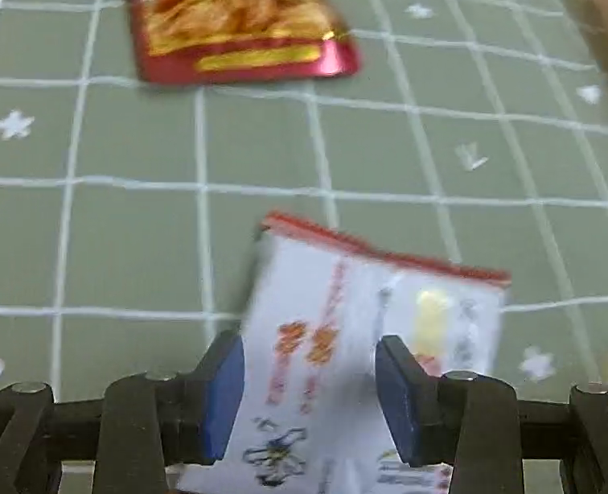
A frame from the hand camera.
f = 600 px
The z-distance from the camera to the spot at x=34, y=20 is 23cm.
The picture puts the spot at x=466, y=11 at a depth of 31cm.
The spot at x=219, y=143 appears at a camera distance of 22cm.
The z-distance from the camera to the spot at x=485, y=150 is 26cm.
